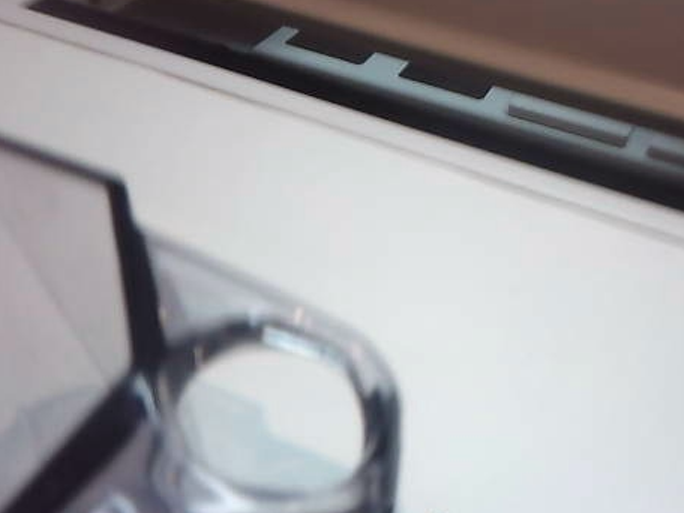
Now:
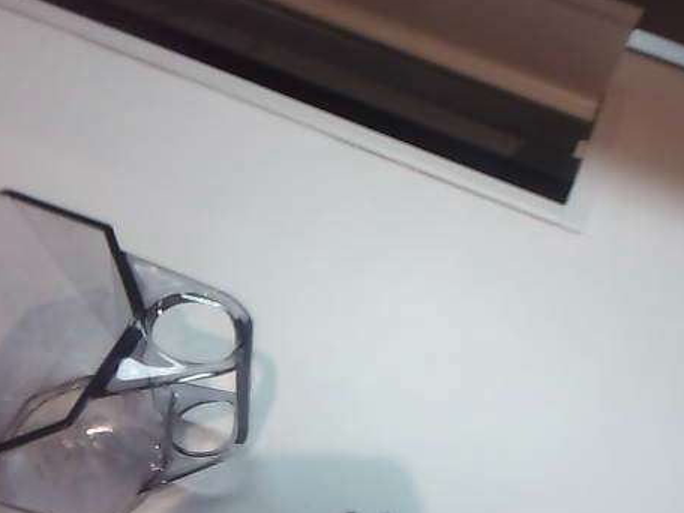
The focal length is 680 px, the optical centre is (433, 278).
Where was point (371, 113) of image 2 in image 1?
[526, 149]
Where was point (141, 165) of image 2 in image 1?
[226, 210]
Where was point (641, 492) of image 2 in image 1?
out of view
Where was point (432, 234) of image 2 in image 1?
[635, 298]
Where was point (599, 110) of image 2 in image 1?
out of view
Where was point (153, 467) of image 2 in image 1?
out of view
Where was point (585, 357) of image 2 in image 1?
out of view
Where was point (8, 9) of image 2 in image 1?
[86, 49]
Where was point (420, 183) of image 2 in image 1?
[606, 231]
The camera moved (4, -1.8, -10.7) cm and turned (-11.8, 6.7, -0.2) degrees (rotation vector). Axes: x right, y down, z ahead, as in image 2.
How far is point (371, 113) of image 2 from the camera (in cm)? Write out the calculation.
Match in image 1: (526, 149)
Lens distortion: small
With the camera's turn undone = (526, 149) rotated by (11.8, -6.7, 0.2) degrees = (450, -2)
Shift in y = -2 - 113 = -115 px
Pixels from centre = -2 - 278 = -280 px
Depth = (focal length · move down - pixels from centre · move ahead) / shift = (680 · (-1.8) - (-280) · (-10.7)) / (-115) = (-1224 - 2996) / (-115) = -4220 / (-115) = 36.7 cm
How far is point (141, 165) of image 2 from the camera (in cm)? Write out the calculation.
Match in image 1: (226, 210)
Lens distortion: small
With the camera's turn undone = (226, 210) rotated by (11.8, -6.7, 0.2) degrees = (124, 56)
Shift in y = 56 - 165 = -109 px
Pixels from centre = 56 - 278 = -222 px
Depth = (focal length · move down - pixels from centre · move ahead) / shift = (680 · (-1.8) - (-222) · (-10.7)) / (-109) = (-1224 - 2375.4) / (-109) = -3599.4 / (-109) = 33.0 cm
